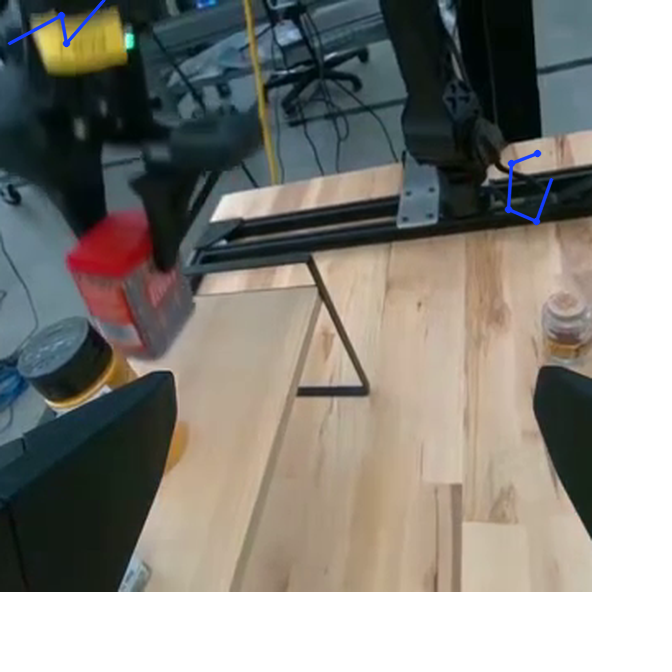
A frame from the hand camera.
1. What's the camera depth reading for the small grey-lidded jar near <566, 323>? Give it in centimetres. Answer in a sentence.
The camera sees the small grey-lidded jar near <566, 323> at a depth of 46.6 cm.
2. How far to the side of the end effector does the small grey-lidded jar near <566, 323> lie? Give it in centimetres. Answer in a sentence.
Measured sideways from the fingers, the position of the small grey-lidded jar near <566, 323> is 20.9 cm to the right.
